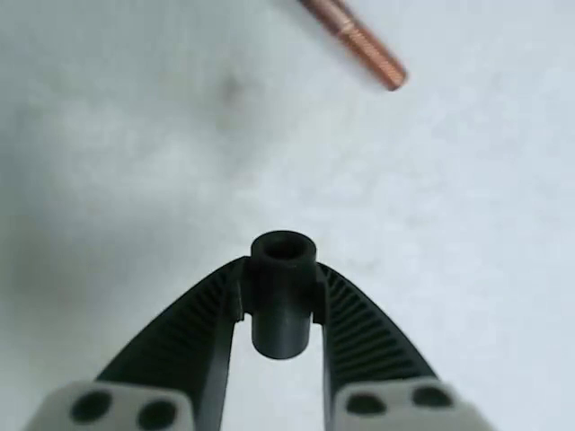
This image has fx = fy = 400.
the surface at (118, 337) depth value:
20 cm
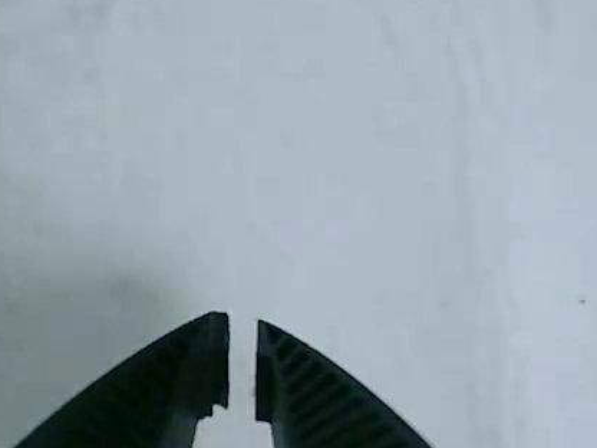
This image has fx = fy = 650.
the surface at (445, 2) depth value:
19 cm
